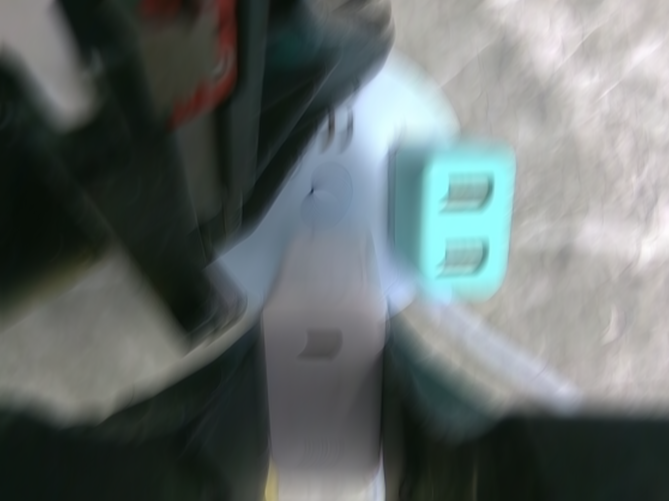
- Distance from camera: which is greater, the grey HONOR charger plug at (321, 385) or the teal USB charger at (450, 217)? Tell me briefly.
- The teal USB charger, by depth.
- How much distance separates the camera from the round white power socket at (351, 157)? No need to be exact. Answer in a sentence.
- Its depth is about 17 cm.
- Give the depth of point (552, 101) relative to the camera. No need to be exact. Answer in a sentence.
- It's 18 cm away.
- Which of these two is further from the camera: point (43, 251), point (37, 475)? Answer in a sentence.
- Point (43, 251) sits farther back.
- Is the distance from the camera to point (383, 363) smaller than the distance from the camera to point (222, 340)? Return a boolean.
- True
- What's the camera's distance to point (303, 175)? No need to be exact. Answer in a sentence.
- The camera is 17 cm from point (303, 175).
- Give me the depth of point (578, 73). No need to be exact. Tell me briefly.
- 17 cm, roughly.
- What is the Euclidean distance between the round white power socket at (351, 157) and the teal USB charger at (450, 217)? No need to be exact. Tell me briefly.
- Roughly 5 cm.
